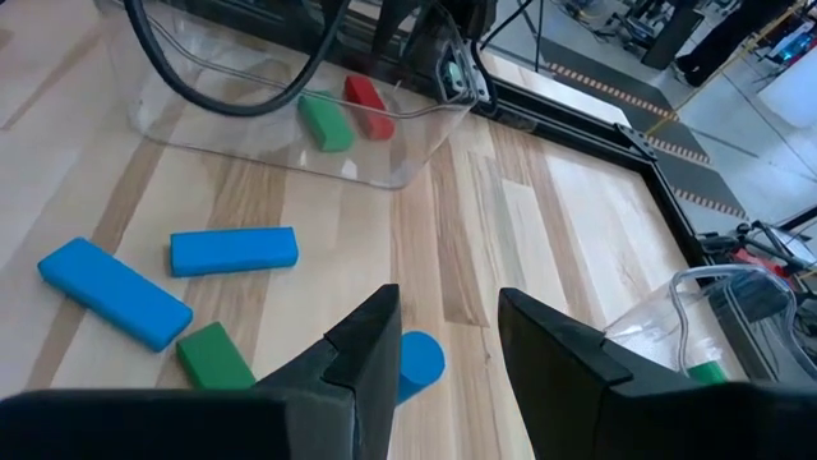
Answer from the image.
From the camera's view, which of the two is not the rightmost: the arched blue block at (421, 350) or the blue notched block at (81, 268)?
the blue notched block
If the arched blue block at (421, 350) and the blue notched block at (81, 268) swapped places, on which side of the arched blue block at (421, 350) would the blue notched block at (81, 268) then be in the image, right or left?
right
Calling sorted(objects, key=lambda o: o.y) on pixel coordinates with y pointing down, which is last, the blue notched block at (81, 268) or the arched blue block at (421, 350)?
the arched blue block
